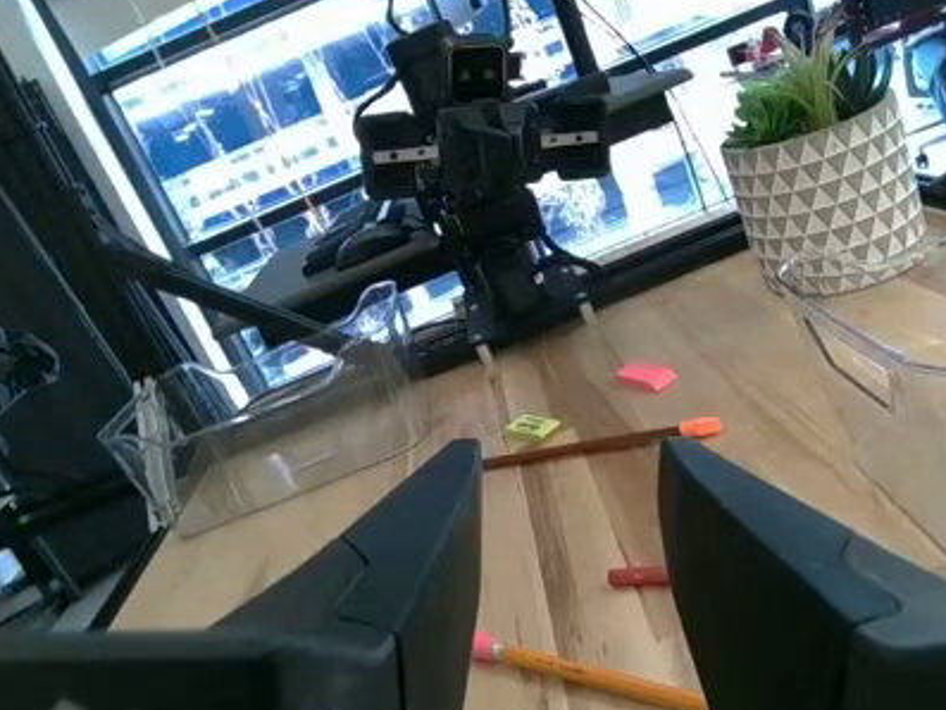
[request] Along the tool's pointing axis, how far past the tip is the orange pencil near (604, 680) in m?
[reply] 0.161
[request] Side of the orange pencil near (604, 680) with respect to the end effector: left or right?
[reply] right
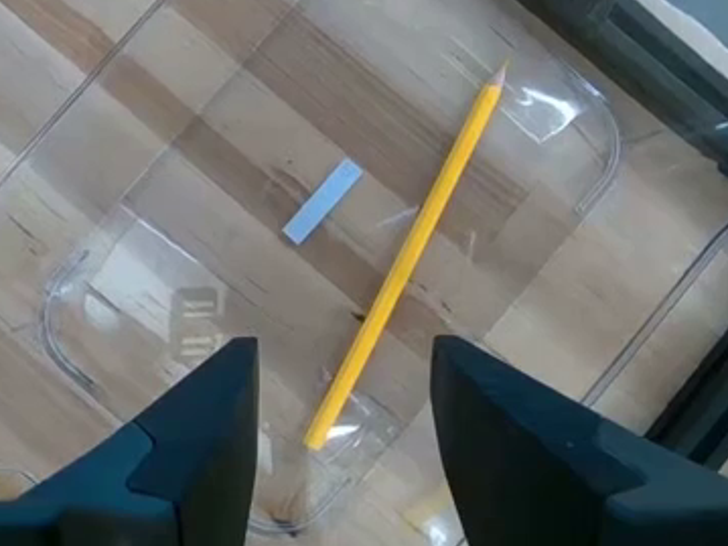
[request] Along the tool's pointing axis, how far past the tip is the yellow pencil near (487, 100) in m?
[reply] 0.183
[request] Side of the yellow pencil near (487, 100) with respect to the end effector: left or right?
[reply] right
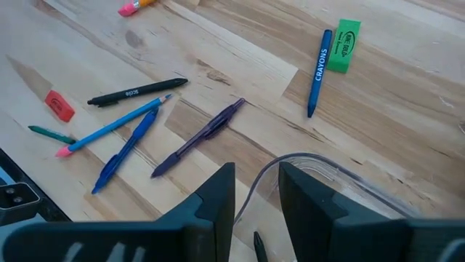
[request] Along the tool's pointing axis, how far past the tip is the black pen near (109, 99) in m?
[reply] 0.203
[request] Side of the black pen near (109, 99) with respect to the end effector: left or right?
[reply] left
